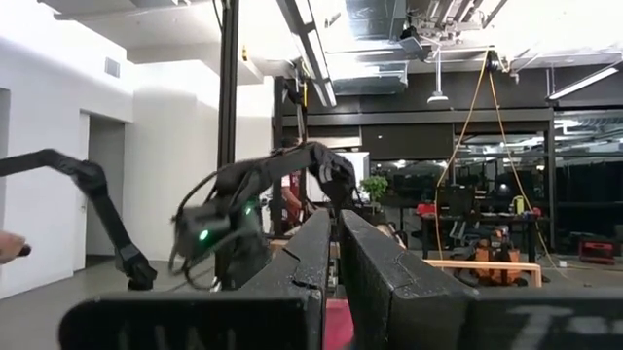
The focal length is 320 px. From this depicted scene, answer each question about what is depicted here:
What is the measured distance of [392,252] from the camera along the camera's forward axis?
0.074m

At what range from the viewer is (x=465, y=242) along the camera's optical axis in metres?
3.588

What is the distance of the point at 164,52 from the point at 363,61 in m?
2.551

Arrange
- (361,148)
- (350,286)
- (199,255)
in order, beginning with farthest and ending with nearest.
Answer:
(361,148)
(199,255)
(350,286)

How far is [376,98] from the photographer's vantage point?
4.764m

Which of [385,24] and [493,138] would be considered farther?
[493,138]

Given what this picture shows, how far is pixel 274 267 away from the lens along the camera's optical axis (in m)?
0.067

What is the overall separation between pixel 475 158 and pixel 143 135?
4.600 m

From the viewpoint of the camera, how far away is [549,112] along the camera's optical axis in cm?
435.8

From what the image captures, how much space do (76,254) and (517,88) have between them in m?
6.139

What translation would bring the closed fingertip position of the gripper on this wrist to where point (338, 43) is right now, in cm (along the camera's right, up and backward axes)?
(31.3, 151.5, -354.0)

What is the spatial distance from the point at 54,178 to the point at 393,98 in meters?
4.407

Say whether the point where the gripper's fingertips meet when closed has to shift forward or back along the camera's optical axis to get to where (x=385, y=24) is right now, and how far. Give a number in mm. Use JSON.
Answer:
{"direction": "forward", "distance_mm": 3174}

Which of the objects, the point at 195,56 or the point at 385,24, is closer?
the point at 385,24

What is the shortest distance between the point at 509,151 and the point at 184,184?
4.449 metres

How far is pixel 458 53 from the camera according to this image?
13.601 ft

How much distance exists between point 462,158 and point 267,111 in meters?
2.840

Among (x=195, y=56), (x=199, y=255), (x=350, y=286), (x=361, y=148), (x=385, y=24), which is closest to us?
(x=350, y=286)

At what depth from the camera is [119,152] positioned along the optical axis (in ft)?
13.943

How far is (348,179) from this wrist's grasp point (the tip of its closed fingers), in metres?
0.576

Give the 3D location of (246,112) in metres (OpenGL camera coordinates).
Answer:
(-0.866, 0.836, -4.354)

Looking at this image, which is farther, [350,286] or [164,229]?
[164,229]

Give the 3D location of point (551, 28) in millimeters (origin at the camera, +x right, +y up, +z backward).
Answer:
(2737, 1642, -3573)

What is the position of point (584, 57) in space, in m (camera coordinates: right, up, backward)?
(3.551, 1.495, -4.079)

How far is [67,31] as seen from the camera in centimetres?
346.4

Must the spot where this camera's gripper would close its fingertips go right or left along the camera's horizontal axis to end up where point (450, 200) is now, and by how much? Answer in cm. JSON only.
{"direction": "right", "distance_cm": 158.4}

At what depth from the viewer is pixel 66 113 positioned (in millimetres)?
3476
